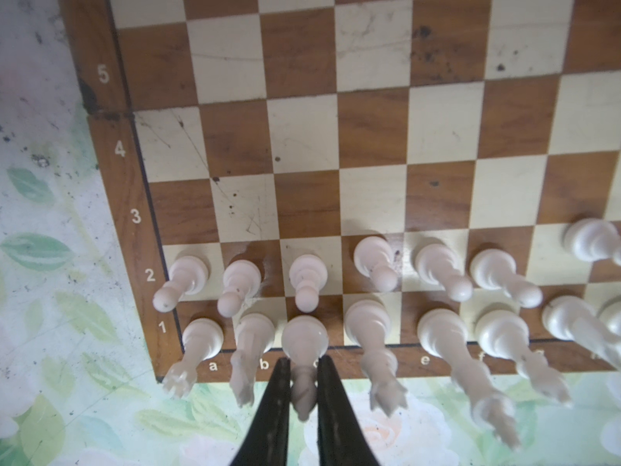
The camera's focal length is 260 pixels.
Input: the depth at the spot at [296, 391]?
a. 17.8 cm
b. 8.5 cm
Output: b
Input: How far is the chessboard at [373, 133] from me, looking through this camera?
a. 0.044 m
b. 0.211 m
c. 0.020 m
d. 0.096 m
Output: d
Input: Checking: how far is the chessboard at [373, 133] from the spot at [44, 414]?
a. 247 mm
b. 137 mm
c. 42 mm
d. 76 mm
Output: a
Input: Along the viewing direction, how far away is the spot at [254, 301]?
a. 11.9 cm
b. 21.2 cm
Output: a
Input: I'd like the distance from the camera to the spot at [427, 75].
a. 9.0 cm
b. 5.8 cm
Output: a
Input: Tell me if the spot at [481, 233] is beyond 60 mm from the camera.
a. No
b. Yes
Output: b
